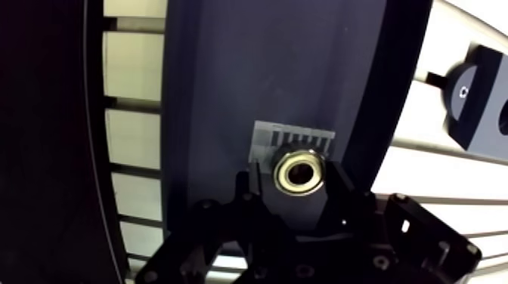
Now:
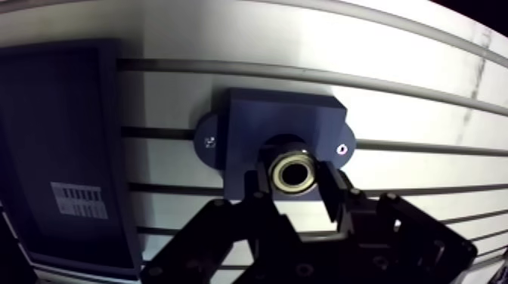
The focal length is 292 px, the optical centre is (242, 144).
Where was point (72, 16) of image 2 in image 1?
out of view
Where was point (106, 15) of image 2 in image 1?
out of view
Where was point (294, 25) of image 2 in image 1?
out of view
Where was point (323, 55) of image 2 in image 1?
out of view
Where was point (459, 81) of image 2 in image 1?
out of view
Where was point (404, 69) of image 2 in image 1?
out of view
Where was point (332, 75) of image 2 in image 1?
out of view
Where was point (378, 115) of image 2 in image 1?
out of view
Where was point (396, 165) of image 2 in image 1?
out of view
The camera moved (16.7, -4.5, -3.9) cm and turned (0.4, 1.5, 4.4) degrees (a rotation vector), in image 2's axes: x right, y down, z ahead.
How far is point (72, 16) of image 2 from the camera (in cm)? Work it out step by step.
Match in image 1: out of view, so can't triangulate
Depth ≈ 15.5 cm
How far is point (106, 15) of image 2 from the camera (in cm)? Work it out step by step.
Match in image 1: out of view, so can't triangulate
Depth ≈ 15.8 cm
